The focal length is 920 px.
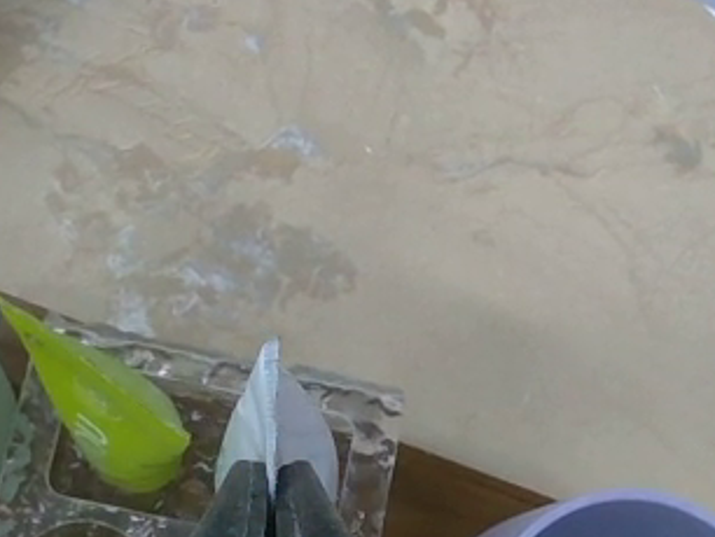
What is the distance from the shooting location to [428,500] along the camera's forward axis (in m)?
0.319

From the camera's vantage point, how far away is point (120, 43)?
385 millimetres

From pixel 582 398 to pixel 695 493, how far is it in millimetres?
57

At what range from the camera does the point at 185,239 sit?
1.194 ft

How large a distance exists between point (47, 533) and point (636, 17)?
330 mm

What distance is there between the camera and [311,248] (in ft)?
1.214

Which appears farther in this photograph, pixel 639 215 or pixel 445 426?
pixel 639 215

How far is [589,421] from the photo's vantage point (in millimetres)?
365

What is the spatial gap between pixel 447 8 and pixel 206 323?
0.172m

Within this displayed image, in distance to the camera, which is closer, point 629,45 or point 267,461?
point 267,461

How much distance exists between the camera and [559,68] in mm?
410

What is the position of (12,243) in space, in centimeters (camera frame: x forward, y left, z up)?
(35.3, 13.5, 1.0)

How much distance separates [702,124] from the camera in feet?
1.350

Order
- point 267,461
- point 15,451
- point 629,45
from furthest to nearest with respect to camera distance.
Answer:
point 629,45 → point 15,451 → point 267,461

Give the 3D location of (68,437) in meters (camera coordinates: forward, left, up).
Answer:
(0.232, 0.076, -0.044)

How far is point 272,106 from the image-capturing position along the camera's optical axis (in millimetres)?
386

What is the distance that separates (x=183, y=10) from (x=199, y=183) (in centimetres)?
7.7

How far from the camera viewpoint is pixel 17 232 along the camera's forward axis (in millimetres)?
355

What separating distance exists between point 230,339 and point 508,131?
0.479 ft

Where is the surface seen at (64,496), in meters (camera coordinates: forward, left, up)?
(0.227, 0.076, -0.059)

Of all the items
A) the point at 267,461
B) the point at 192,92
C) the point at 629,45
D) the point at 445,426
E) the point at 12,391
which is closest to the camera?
the point at 267,461

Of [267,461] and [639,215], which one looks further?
[639,215]

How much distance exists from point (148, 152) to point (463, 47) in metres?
0.141
